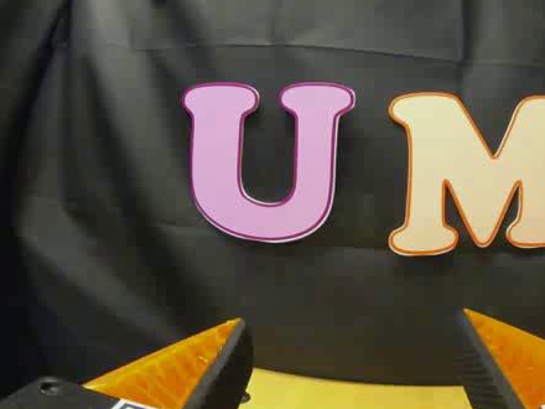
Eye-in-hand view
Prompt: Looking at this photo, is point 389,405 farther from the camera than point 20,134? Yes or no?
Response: no

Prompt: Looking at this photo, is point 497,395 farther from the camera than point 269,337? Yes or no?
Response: no

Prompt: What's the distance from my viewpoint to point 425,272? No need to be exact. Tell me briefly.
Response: The estimated depth of point 425,272 from the camera is 62 cm.

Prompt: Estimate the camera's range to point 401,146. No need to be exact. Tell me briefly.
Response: Point 401,146 sits 62 cm from the camera.

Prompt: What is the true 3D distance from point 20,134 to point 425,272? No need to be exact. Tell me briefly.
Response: The direct distance between point 20,134 and point 425,272 works out to 87 cm.

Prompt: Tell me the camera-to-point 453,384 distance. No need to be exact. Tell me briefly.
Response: Measured from the camera, point 453,384 is 61 cm away.

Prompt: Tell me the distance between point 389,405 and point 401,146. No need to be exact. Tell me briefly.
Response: The estimated distance from point 401,146 to point 389,405 is 51 cm.

